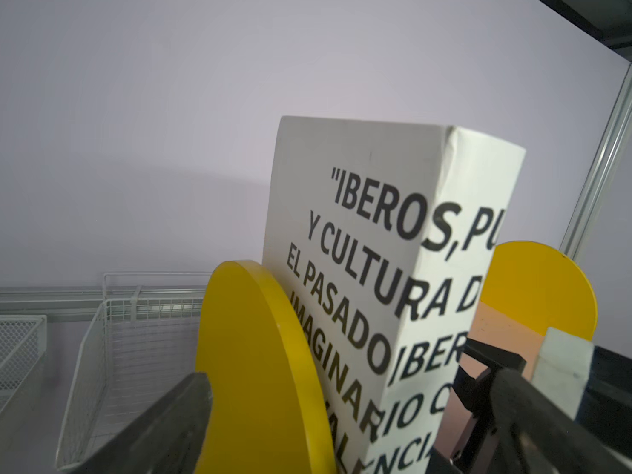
Could you check which is nearer to the camera, the spot at pixel column 25, row 28 or the spot at pixel column 227, row 287?

Of the spot at pixel column 25, row 28 and the spot at pixel column 227, row 287, nearest the camera position is the spot at pixel column 227, row 287.

i need the depth for the spot at pixel column 196, row 58

The camera sees the spot at pixel column 196, row 58 at a depth of 371 millimeters.

How much distance separates the camera from the spot at pixel column 150, row 124?

The scene depth at the spot at pixel column 150, row 124 is 380 millimeters.

How far from the camera would you say the spot at pixel column 210, row 114 is?

In this image, the depth of the spot at pixel column 210, row 114 is roughly 395 millimeters.

Which is nearer to the camera, would you say: the spot at pixel column 349, row 272 or the spot at pixel column 432, row 262?

Comparing the spot at pixel column 349, row 272 with the spot at pixel column 432, row 262, the nearer to the camera is the spot at pixel column 432, row 262.

Q: distance between the spot at pixel column 432, row 262 and the spot at pixel column 150, row 124?

The spot at pixel column 432, row 262 and the spot at pixel column 150, row 124 sit about 403 millimeters from each other.

